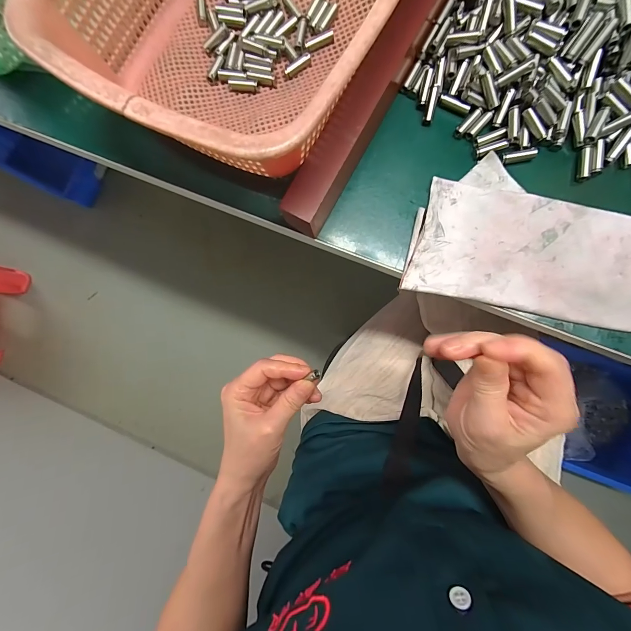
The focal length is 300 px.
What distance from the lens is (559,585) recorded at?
0.184 m

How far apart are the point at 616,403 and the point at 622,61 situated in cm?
99.2

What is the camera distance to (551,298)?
0.215 meters

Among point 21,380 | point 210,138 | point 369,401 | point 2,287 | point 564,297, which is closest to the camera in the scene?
point 210,138

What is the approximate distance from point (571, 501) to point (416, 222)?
26.0 centimetres

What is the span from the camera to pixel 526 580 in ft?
0.598

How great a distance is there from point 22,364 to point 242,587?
1.476 m

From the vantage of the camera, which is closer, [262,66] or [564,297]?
[564,297]

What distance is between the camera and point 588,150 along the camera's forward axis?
0.713 ft

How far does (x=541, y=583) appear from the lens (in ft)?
0.597

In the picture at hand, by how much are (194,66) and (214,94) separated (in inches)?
1.25

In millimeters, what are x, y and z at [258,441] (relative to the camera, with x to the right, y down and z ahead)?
(-43, 96, 237)

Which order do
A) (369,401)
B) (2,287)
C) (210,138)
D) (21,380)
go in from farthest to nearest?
(21,380), (2,287), (369,401), (210,138)

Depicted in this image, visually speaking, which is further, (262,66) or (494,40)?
(262,66)

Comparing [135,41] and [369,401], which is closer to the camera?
[135,41]

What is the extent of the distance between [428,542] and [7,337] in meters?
1.557

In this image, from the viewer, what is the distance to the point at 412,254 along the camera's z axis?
0.230 metres

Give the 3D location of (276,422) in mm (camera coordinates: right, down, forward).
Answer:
(-31, 83, 242)

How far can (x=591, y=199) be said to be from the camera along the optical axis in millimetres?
225

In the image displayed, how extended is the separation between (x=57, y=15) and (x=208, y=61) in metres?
0.100

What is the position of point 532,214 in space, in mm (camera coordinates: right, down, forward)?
(161, -75, 222)

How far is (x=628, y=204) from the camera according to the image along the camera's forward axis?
0.723 feet

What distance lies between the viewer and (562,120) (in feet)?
0.710
